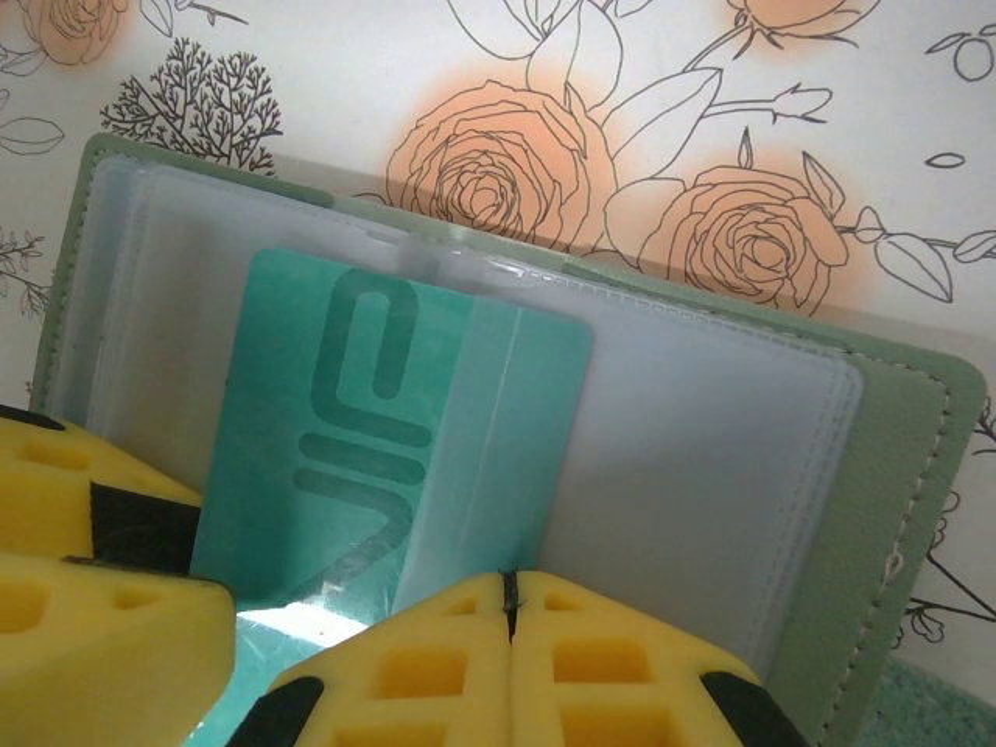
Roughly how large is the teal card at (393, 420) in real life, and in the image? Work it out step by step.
Physical span ≈ 5.3 cm
Endpoints: (347, 614), (426, 284)
Apparent span = √((426 - 347)² + (614 - 284)²) = 339 px
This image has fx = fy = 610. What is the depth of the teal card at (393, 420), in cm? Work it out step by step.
Depth = focal length × physical span / apparent span = 610 × 5.3 / 339 = 9.5 cm
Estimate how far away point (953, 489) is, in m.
0.081
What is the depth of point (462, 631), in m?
0.072
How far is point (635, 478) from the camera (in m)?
0.090
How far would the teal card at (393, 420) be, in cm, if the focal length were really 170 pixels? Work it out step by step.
Depth = focal length × physical span / apparent span = 170 × 5.3 / 339 = 2.7 cm
